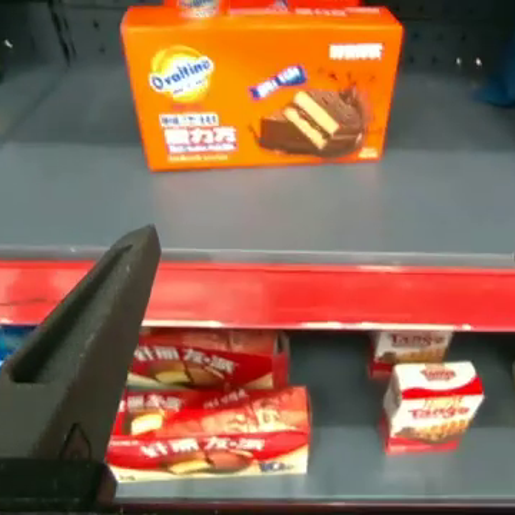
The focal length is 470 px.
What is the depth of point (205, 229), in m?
0.307
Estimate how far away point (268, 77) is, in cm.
32.0
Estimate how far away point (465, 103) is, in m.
0.466
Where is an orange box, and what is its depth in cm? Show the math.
Position in the image: (261, 86)
Endpoints: (132, 87), (392, 87)
Size in the image = 392 - 132 = 260 px
Actual size ~ 18.2 cm
Depth = focal length * actual size / size in the image = 470 * 18.2 / 260 = 32.9 cm
